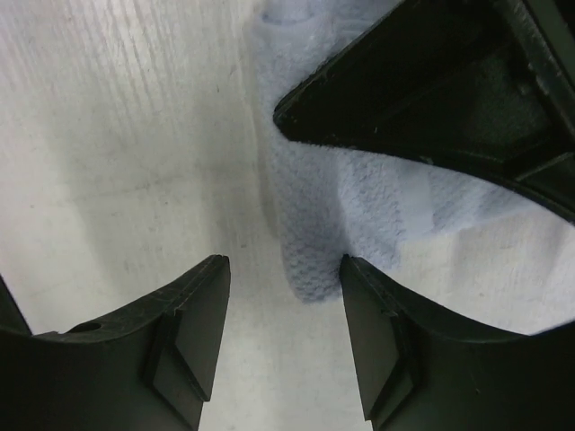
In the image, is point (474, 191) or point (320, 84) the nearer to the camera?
point (320, 84)

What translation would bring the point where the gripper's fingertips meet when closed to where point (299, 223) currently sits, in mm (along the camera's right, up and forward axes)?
(9, 15, 4)

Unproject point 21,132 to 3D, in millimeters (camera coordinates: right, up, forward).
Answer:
(-112, 35, 148)

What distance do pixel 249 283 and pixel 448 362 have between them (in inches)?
5.97

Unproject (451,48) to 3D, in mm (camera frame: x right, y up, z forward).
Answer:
(47, 47, 100)

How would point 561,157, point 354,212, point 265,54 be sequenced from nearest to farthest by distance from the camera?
point 561,157 < point 265,54 < point 354,212

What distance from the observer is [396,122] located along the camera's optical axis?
4.68 inches

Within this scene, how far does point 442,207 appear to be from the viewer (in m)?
0.181

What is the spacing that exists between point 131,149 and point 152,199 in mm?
25

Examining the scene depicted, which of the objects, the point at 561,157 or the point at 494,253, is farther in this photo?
the point at 494,253

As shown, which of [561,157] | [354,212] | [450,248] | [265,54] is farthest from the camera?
[450,248]

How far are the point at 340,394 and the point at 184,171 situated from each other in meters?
0.192

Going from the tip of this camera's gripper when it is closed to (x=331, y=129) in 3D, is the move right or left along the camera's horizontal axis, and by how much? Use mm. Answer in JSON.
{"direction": "right", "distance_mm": 20}

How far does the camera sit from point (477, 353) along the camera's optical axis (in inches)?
1.78

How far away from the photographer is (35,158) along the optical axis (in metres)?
0.153

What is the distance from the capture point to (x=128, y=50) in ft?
0.461

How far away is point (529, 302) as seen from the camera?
23.6cm

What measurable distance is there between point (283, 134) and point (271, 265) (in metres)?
0.082

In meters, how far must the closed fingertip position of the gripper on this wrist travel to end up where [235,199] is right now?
0.042

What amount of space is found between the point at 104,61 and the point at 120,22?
0.016 meters

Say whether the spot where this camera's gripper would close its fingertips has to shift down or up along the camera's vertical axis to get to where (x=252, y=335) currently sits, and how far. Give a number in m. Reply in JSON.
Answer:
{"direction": "down", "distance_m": 0.055}

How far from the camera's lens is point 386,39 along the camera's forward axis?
104 mm

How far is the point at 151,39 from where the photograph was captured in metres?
0.140

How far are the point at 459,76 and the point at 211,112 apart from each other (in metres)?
0.099

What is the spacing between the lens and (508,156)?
4.40 inches

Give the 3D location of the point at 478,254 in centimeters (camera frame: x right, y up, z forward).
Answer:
(11.6, -2.4, 21.1)

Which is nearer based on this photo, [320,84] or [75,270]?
[320,84]
